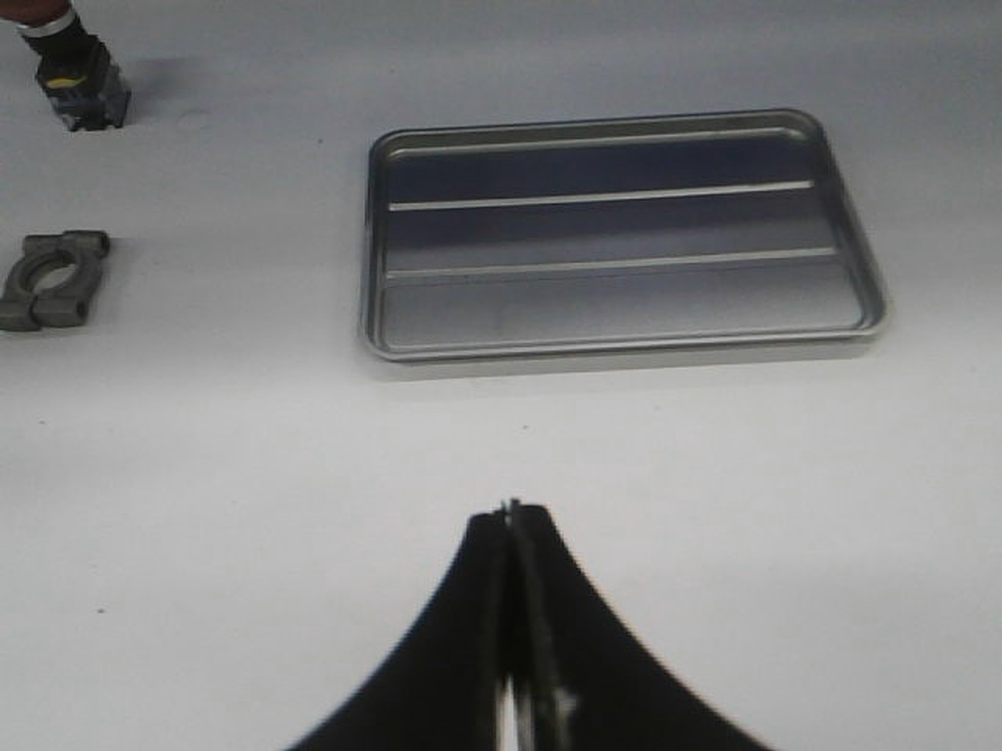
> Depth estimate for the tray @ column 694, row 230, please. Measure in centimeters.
around 37.7 centimeters
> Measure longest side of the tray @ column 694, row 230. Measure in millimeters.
around 234 millimeters
